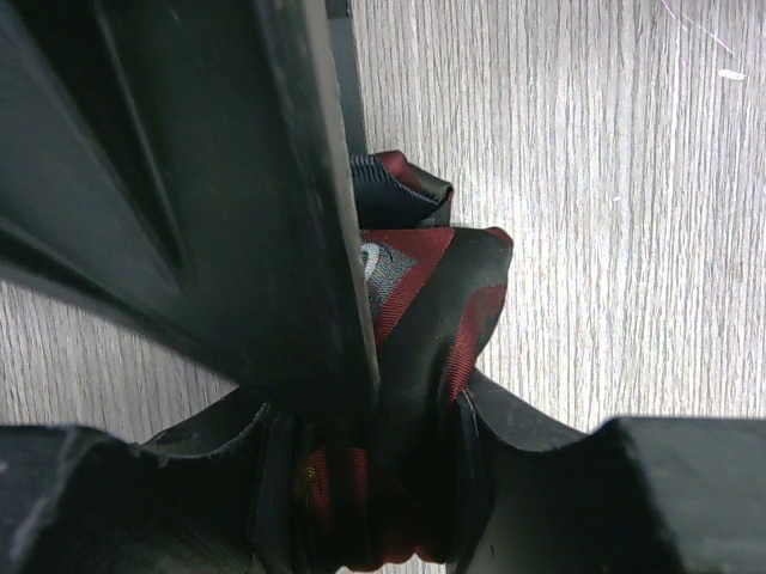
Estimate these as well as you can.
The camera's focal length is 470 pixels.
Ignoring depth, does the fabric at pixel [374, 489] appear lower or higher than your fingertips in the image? lower
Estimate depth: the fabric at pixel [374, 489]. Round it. 9 cm
